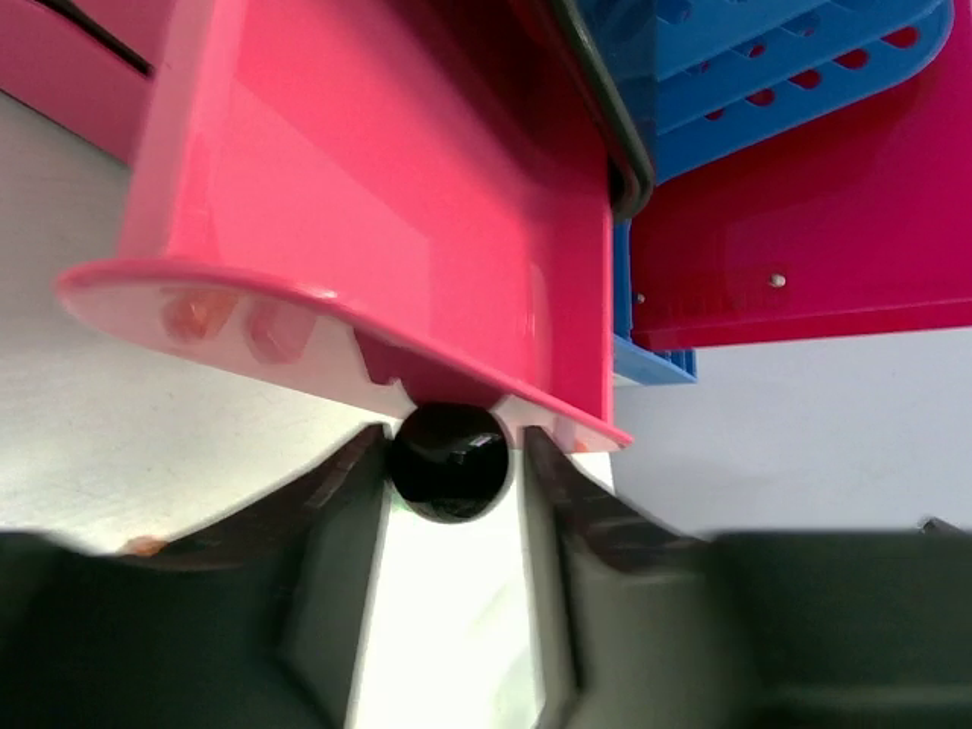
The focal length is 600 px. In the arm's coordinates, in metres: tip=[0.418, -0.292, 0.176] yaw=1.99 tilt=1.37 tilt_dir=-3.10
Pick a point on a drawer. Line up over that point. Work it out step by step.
Drawer: pixel (378, 169)
Spot straight below the gripper: (112, 466)
Gap right in the picture ≈ -0.011 m (measured parallel to the ground, though from here the point appears right of the landing spot)
Gap up in the picture ≈ 0.077 m
Picture right, in the arm's axes = (cos(yaw), sin(yaw)) = (cos(1.99), sin(1.99)) = (-0.407, 0.913)
Picture up, in the arm's axes = (-sin(yaw), cos(yaw)) = (-0.913, -0.407)
Move = gap right * picture right + gap up * picture up = -0.011 * (-0.407, 0.913) + 0.077 * (-0.913, -0.407) = (-0.066, -0.041) m
Goal = tip + move = (0.418, -0.292) + (-0.066, -0.041) = (0.352, -0.333) m
Length of the move = sqrt((-0.066)^2 + (-0.041)^2) = 0.078 m
Lined up to begin with (within 0.02 m)? 0.078 >= 0.02, so no
